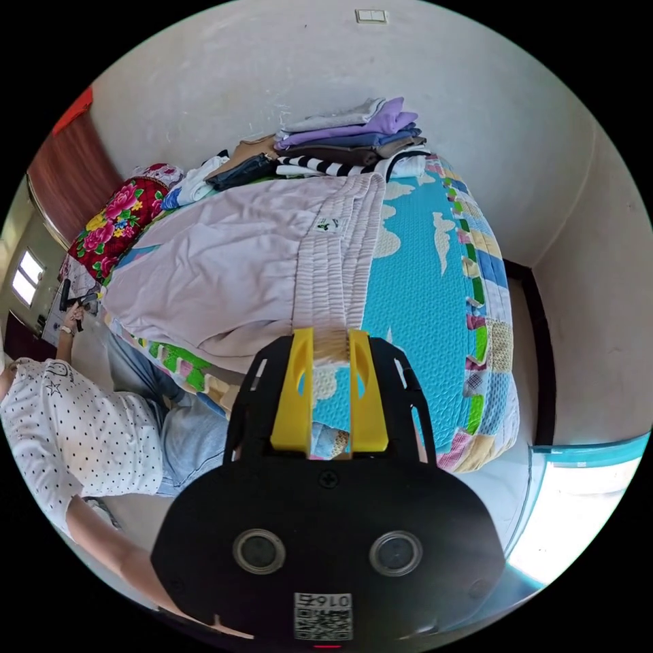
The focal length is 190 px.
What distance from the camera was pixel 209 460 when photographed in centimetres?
26.0

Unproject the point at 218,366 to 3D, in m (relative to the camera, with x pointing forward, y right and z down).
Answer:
(0.206, -0.135, 0.043)

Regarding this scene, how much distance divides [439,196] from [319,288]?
0.333 meters

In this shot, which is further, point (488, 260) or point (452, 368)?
point (488, 260)

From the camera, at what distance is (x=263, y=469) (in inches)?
1.80

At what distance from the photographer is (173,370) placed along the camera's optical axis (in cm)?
22.2

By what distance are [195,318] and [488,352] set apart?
355 mm

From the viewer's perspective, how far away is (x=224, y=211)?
1.269 ft

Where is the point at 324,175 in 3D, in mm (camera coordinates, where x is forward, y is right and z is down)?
(380, -13, -382)

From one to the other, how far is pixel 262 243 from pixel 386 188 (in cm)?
28.4

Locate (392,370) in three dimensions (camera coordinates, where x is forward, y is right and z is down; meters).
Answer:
(0.086, 0.029, 0.018)

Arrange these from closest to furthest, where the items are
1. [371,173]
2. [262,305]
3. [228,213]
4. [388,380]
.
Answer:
[388,380], [262,305], [371,173], [228,213]

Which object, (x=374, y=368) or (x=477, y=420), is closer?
(x=374, y=368)

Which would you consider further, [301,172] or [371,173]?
[301,172]

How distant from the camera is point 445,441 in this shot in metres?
0.138

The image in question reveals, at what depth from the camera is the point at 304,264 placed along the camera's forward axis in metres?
0.213

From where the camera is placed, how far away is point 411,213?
267mm

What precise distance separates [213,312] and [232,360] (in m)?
0.072

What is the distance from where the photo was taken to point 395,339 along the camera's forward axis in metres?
0.184

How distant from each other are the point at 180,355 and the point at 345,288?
0.247 meters

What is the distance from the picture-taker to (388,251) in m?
0.235

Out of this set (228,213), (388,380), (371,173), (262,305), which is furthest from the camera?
(228,213)

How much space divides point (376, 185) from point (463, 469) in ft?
1.493
